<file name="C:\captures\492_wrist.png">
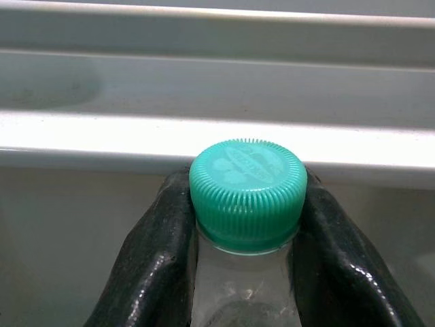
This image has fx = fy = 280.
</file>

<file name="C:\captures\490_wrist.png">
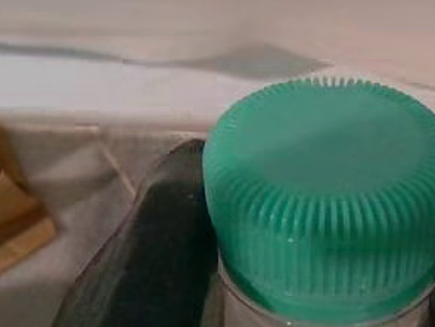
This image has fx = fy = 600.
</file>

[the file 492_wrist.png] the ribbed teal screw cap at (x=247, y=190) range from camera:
65mm
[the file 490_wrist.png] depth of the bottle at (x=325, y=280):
64mm
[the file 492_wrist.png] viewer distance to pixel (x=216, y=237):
69mm
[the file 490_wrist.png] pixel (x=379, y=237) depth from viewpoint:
62mm
